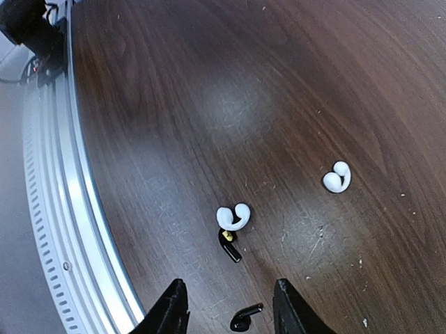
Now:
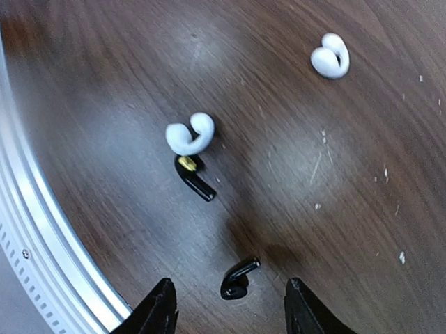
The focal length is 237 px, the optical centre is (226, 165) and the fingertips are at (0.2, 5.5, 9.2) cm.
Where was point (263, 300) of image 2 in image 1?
out of view
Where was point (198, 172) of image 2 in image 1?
[232, 242]
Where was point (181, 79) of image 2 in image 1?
[232, 174]
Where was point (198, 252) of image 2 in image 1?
[220, 295]
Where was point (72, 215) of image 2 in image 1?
[123, 248]
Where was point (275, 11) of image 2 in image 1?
[307, 135]
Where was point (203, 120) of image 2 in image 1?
[244, 209]
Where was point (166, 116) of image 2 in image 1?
[217, 198]
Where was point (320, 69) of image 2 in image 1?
[328, 186]
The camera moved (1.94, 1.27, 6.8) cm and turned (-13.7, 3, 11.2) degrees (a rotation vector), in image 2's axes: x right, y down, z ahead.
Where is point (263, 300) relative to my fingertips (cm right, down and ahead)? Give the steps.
In image 1: out of view, so can't triangulate
Estimated depth ≈ 13.5 cm
Right of the camera ≈ 2.4 cm
Down from the camera ≈ 8.7 cm
Offset = (right, down, depth) - fingertips = (2.4, 8.7, 13.5) - (0.2, 5.5, 9.2) = (2.2, 3.2, 4.3) cm
If I closed now, would that point be between the fingertips? no
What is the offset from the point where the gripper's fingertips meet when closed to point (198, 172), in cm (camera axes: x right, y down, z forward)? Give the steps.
In image 1: (232, 242)
Lens distortion: small
Corrected for the turn = (232, 242) rotated by (13.7, -3, -11.2) degrees = (228, 182)
Disparity in x = 228 - 198 = 30 px
Pixels from centre = 228 - 226 = 2 px
Depth = (focal length * move right - pixels from centre * move ahead) / disparity = (237 * 1.94 - 2 * 6.8) / 30 = (459.78 - 13.6) / 30 = 446.18 / 30 = 14.9 cm
Right of the camera = (x - centre x) * depth / focal length = (198 - 226) * 14.9 / 237 = -1.8 cm
Down from the camera = (y - centre y) * depth / focal length = (172 - 165) * 14.9 / 237 = 0.4 cm
Offset = (right, down, depth) - fingertips = (-1.8, 0.4, 14.9) - (0.2, 5.5, 9.2) = (-2.0, -5.1, 5.7) cm
If I closed now, would that point be between the fingertips? no
